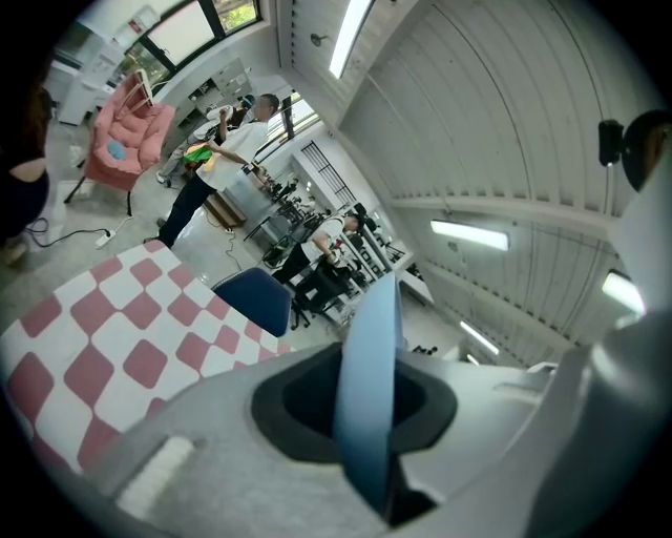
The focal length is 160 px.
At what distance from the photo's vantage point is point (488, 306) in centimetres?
263.2

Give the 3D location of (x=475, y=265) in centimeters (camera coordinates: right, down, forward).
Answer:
(245.3, -4.5, 247.4)

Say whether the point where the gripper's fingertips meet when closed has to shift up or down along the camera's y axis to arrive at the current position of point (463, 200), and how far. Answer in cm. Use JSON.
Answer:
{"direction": "up", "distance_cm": 93.3}

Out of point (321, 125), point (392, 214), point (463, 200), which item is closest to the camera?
point (463, 200)

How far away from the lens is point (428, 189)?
228.2 centimetres

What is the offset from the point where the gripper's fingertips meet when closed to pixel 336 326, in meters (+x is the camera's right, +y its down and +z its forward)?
(-0.177, 1.282, 3.366)

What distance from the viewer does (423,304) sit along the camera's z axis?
16.283 ft

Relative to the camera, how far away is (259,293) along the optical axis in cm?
73.0

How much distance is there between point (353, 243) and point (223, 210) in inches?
95.61

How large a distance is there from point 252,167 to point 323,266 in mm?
6409

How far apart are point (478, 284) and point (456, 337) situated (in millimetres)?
2310

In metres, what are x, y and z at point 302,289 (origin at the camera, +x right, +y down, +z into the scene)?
(-0.546, 0.290, 2.057)

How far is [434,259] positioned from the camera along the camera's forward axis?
3824mm

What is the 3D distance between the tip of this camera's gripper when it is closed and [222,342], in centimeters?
43.0

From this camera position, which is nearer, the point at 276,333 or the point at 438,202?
the point at 276,333

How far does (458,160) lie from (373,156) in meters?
1.878

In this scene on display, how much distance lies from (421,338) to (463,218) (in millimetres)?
3839

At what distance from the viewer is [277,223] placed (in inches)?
112.22

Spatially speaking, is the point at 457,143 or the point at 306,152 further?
the point at 306,152

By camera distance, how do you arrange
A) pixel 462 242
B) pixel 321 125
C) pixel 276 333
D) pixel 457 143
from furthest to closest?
pixel 321 125
pixel 462 242
pixel 457 143
pixel 276 333

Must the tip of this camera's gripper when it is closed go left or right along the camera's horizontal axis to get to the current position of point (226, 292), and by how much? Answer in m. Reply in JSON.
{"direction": "left", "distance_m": 0.527}

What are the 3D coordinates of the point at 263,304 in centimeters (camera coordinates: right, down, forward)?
(-40.7, 18.4, 73.5)

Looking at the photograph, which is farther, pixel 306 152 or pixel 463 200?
pixel 306 152

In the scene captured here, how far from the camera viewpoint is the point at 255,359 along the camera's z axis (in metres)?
0.394

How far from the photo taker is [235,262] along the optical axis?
1962mm

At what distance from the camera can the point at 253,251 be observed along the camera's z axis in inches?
103.16

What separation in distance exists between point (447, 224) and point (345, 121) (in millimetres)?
2589
